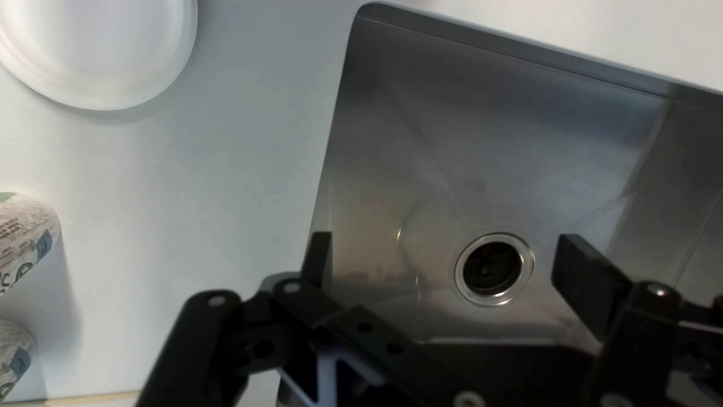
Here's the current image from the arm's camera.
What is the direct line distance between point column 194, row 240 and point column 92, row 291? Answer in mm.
103 mm
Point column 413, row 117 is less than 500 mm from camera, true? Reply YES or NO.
YES
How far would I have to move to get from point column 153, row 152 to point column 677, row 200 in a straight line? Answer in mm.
476 mm
